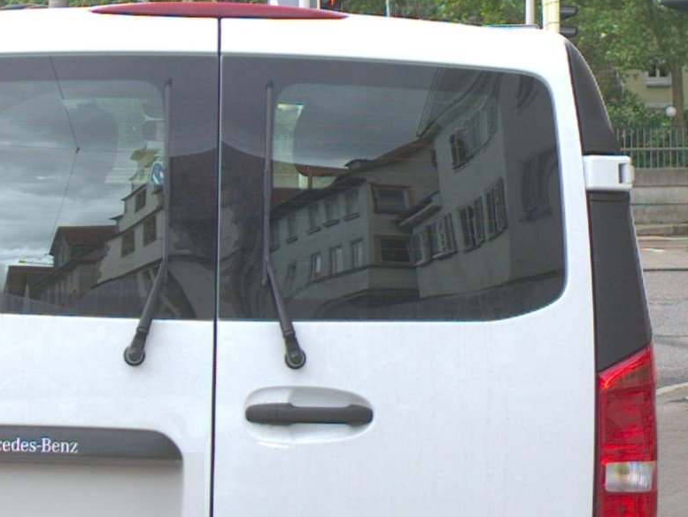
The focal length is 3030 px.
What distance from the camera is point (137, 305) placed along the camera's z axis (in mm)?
5829

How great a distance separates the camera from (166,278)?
5.84m

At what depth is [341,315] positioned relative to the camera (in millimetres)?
5851

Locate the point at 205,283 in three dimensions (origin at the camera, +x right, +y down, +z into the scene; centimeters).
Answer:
(-26, 5, 576)

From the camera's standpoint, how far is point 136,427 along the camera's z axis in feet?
19.1

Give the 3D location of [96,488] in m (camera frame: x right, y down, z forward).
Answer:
(-0.48, 0.44, 5.82)

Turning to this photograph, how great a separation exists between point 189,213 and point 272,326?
268 millimetres

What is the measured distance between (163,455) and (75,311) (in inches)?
12.7

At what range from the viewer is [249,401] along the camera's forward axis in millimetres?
5773

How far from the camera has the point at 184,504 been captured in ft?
19.0

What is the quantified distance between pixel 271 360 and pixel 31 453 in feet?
1.62

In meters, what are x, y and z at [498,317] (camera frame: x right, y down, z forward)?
(0.29, 0.11, 5.84)

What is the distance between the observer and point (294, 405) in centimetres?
580

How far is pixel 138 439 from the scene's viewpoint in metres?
5.80

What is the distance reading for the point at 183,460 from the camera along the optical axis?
5796 millimetres
